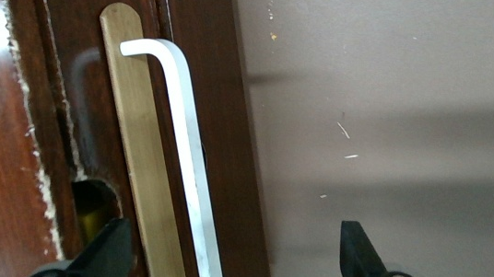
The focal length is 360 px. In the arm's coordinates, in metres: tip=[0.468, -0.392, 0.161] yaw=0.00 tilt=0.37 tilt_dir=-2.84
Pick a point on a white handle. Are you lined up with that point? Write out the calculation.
White handle: pixel (173, 60)
Spot straight below the gripper: (313, 128)
Offset right in the image ≈ -0.039 m
Offset up in the image ≈ 0.076 m
Image right, in the arm's axes = (cos(yaw), sin(yaw)) = (cos(0.00), sin(0.00)) = (1.000, 0.000)
Image up, in the arm's axes = (-sin(yaw), cos(yaw)) = (0.000, 1.000)
Move = offset right × image right + offset up × image up = -0.039 × (1.000, 0.000) + 0.076 × (0.000, 1.000) = (-0.039, 0.076) m
Goal = tip + move = (0.468, -0.392) + (-0.039, 0.076) = (0.429, -0.316) m
Length of the move = √((-0.039)² + 0.076²) = 0.085 m
Lined up (within 0.02 m)? 0.085 ≥ 0.02, so no
